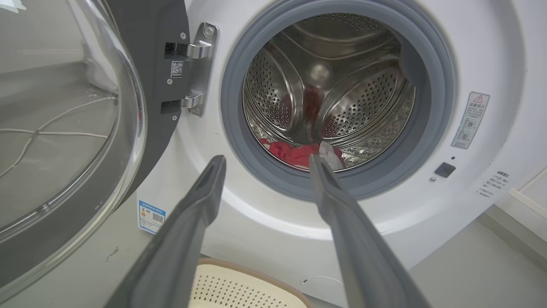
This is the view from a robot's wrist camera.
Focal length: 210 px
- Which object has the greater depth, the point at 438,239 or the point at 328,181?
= point at 438,239
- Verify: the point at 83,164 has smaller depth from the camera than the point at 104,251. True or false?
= true
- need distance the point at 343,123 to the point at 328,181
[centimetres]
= 69.2
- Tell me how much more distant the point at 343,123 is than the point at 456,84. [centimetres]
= 46.2
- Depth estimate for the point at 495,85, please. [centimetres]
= 25.8
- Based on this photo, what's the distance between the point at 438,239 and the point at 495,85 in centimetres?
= 27.8
